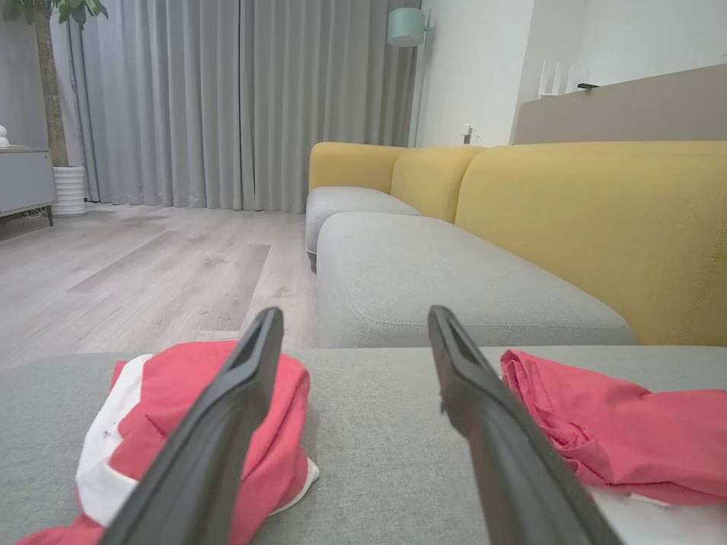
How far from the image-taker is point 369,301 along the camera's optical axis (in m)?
0.65

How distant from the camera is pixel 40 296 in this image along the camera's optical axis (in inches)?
51.12

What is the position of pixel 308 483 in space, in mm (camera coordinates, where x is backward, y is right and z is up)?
(-222, -34, -132)

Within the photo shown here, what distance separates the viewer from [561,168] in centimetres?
101.2

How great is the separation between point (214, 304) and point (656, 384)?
131.7 cm

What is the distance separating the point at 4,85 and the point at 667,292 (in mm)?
3461

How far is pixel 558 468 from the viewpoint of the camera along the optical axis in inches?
2.34

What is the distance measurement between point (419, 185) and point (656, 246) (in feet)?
4.78

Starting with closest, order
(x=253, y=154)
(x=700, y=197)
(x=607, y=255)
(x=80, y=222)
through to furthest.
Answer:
(x=700, y=197)
(x=607, y=255)
(x=80, y=222)
(x=253, y=154)

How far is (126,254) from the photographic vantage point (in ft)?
6.09

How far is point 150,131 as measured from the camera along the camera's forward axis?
3127mm

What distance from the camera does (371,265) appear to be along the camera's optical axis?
0.82 m

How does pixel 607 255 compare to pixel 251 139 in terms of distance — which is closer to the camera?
pixel 607 255

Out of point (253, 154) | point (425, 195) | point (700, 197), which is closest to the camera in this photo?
point (700, 197)

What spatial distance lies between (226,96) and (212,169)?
2.060 ft

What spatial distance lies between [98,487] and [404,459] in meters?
0.18

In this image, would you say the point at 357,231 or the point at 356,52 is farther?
the point at 356,52

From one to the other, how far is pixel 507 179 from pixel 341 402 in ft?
3.77

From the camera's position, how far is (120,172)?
3166 millimetres

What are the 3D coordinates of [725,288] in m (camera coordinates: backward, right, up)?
(-0.623, 0.620, -0.027)

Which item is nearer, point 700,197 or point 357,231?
point 700,197

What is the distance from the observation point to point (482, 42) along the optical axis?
210.4 cm

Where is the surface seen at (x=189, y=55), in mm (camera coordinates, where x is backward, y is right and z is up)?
(-3025, -1427, 1786)
